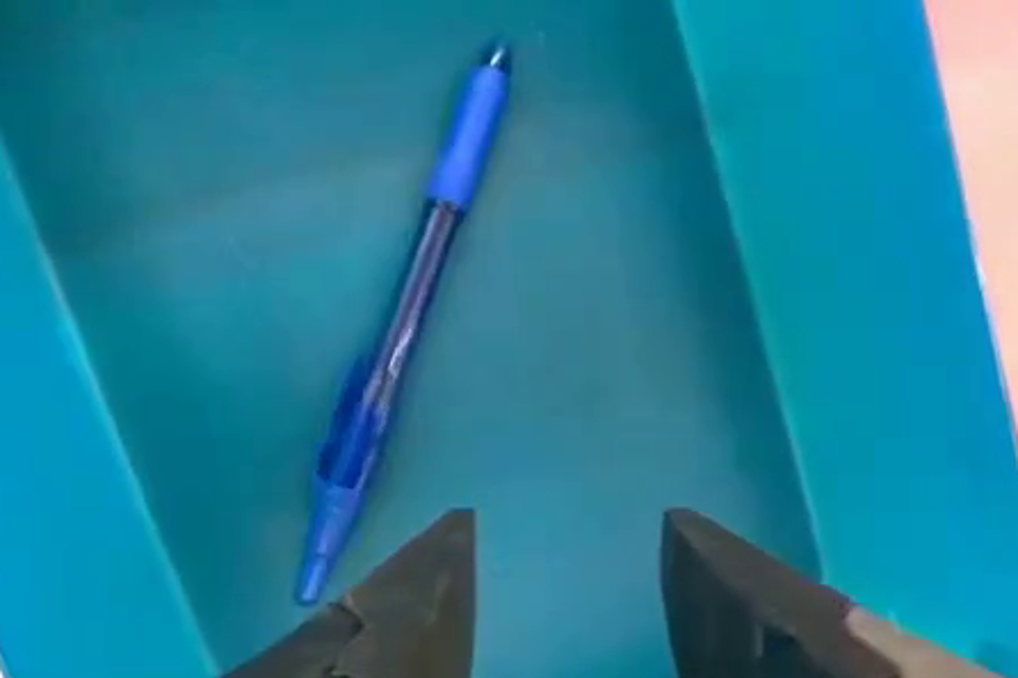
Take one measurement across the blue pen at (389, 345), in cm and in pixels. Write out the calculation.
Actual size ≈ 14.6 cm
Edge pixels: (298, 600), (497, 46)
Size in pixels = √((497 - 298)² + (600 - 46)²) = 589 px
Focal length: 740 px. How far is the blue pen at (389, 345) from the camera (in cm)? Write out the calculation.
Depth = focal length × actual size / size in pixels = 740 × 14.6 / 589 = 18.3 cm
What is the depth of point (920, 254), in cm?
15.4
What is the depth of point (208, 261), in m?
0.173
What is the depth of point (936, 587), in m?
0.182
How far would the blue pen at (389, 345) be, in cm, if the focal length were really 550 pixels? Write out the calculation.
Depth = focal length × actual size / size in pixels = 550 × 14.6 / 589 = 13.6 cm
